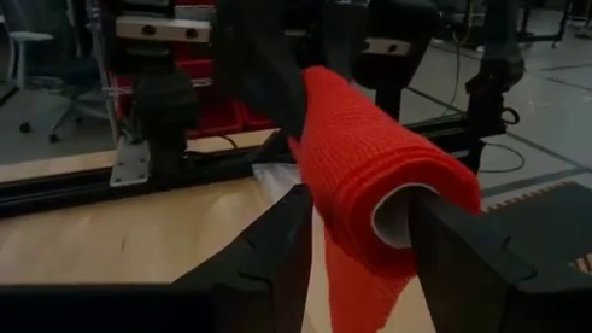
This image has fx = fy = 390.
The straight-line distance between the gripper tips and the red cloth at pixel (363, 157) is 1.5cm.
